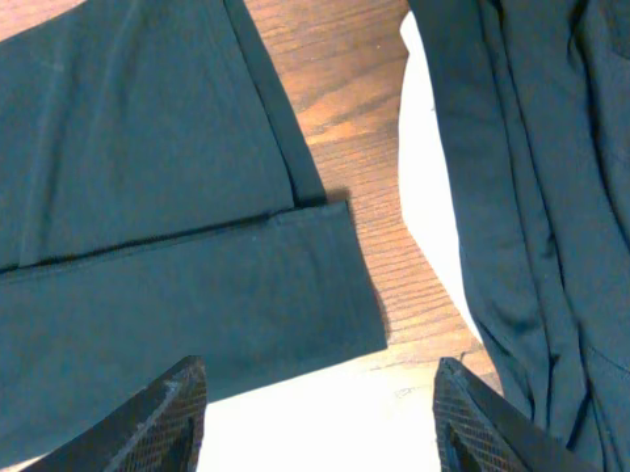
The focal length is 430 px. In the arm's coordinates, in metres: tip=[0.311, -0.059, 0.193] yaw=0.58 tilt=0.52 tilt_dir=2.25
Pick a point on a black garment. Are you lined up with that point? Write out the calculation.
Black garment: at (596, 163)
Spot straight below the gripper: (337, 310)
Error right in the image ≈ 0.161 m
Error up in the image ≈ 0.095 m
Image right, in the arm's axes = (cos(yaw), sin(yaw)) = (cos(0.58), sin(0.58)) = (0.836, 0.548)
Image up, in the arm's axes = (-sin(yaw), cos(yaw)) = (-0.548, 0.836)
Move = error right × image right + error up × image up = 0.161 × (0.836, 0.548) + 0.095 × (-0.548, 0.836) = (0.083, 0.168) m
Goal = tip + move = (0.311, -0.059) + (0.083, 0.168) = (0.394, 0.109) m
Length of the move = √(0.083² + 0.168²) = 0.187 m
Lined up (within 0.02 m)? 0.187 ≥ 0.02, so no
